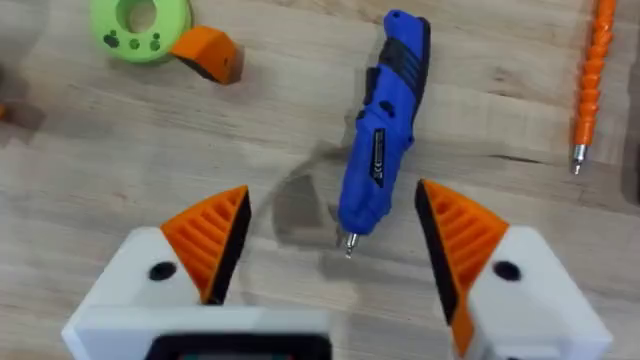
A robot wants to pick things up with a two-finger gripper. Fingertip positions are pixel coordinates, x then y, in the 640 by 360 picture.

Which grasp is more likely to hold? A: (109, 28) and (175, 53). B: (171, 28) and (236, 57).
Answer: B

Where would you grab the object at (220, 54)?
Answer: [[179, 5], [225, 94]]

